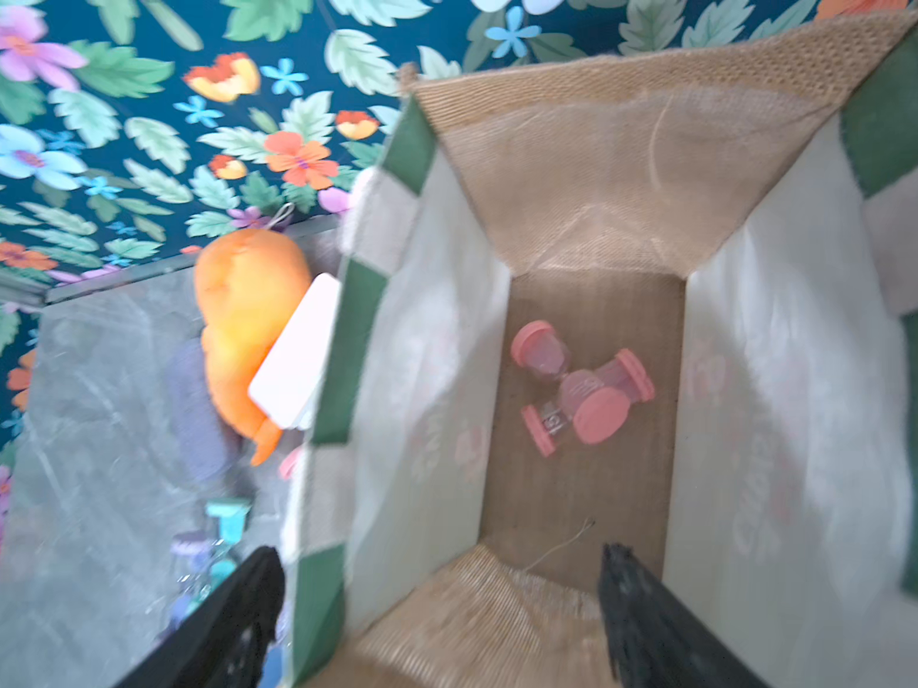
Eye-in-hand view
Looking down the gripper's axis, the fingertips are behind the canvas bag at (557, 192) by 8 inches.
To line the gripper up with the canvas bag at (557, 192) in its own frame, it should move 3 inches right and 2 inches up.
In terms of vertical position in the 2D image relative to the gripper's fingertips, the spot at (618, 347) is further up.
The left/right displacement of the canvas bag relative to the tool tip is 3 inches right.
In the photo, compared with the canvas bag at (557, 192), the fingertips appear lower.
